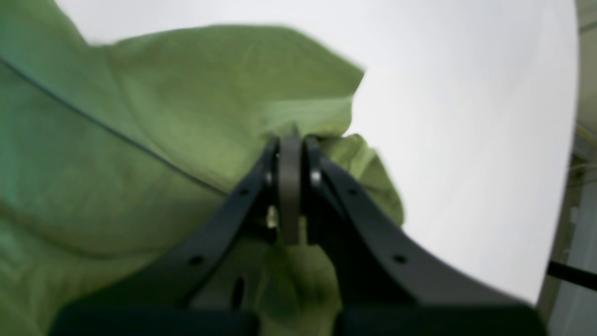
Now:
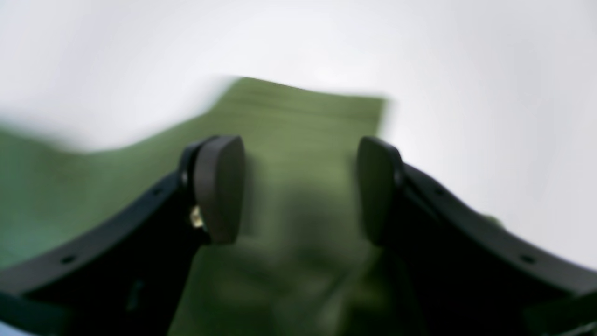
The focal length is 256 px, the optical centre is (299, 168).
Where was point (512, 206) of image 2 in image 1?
[408, 178]
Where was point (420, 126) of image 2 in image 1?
[360, 113]
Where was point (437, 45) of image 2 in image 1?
[380, 58]
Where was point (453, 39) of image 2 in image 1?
[391, 57]
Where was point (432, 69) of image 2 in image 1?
[374, 75]
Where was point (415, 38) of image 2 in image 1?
[367, 49]
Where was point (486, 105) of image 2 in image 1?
[404, 108]
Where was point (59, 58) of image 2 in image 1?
out of view
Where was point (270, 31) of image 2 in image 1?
[259, 12]
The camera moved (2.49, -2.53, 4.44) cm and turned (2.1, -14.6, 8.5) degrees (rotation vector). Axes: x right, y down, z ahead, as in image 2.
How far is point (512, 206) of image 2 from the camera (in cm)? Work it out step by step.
Same point in image 1: (408, 178)
Lens distortion: small
With the camera's turn undone = (408, 178) rotated by (-2.1, 14.6, -8.5) degrees = (498, 166)
Shift in y = 166 - 206 = -40 px
Pixels from centre = 166 - 168 = -2 px
Depth = (focal length * move down - pixels from centre * move ahead) / shift = (256 * (-2.53) - (-2) * 4.44) / (-40) = (-647.68 - (-8.88)) / (-40) = -638.8 / (-40) = 16.0 cm
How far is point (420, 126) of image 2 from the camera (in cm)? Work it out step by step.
Same point in image 1: (360, 113)
Lens distortion: small
With the camera's turn undone = (360, 113) rotated by (-2.1, 14.6, -8.5) degrees = (425, 104)
Shift in y = 104 - 126 = -22 px
Pixels from centre = 104 - 168 = -64 px
Depth = (focal length * move down - pixels from centre * move ahead) / shift = (256 * (-2.53) - (-64) * 4.44) / (-22) = (-647.68 - (-284.16)) / (-22) = -363.52 / (-22) = 16.5 cm
